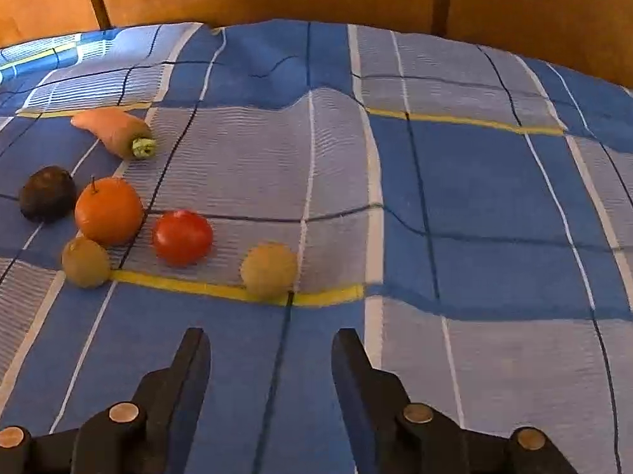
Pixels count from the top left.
viewer distance to the blue checked bedspread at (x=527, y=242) ... 0.185 m
the small yellow-tan fruit at (x=269, y=265) breadth ... 0.025 m
closer to viewer the small yellow-tan fruit at (x=269, y=265) vs the dark brown fruit at (x=47, y=196) ... the small yellow-tan fruit
